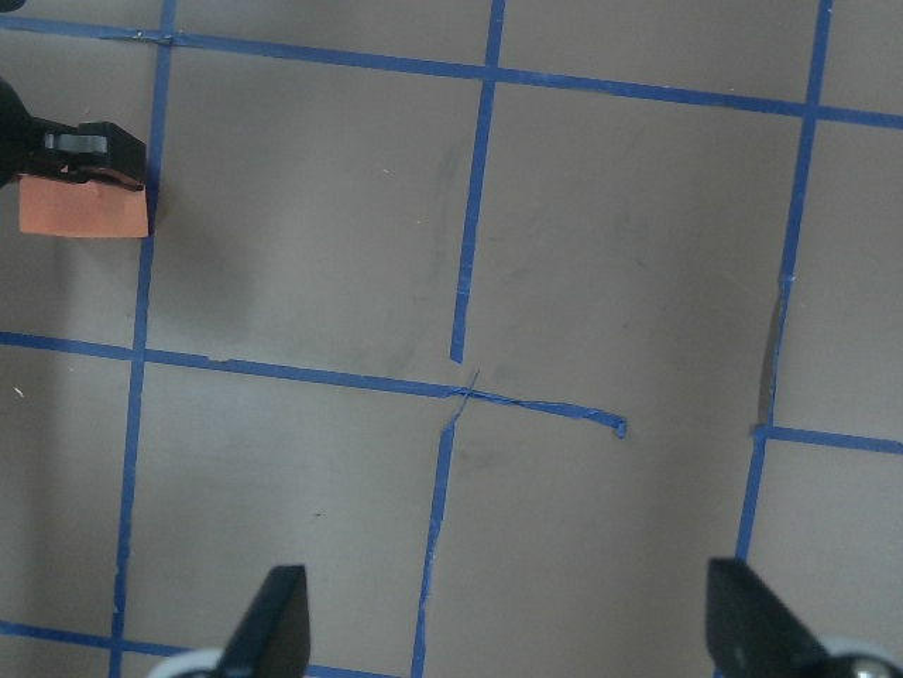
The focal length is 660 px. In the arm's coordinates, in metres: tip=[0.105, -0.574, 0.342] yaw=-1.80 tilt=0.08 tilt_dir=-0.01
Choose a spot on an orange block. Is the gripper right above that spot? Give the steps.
Orange block: at (54, 208)
Where the gripper would land: (482, 406)
Offset right in the image ~ -0.297 m
Offset up in the image ~ 0.151 m
Image right, in the arm's axes = (cos(yaw), sin(yaw)) = (cos(-1.80), sin(-1.80)) = (-0.227, -0.974)
Image up, in the arm's axes = (-sin(yaw), cos(yaw)) = (0.974, -0.227)
Move = offset right * image right + offset up * image up = -0.297 * (-0.227, -0.974) + 0.151 * (0.974, -0.227) = (0.214, 0.255) m
Goal = tip + move = (0.105, -0.574) + (0.214, 0.255) = (0.319, -0.319) m
Distance to move = sqrt(0.214**2 + 0.255**2) = 0.333 m
Lined up (within 0.02 m)? 0.333 >= 0.02, so no
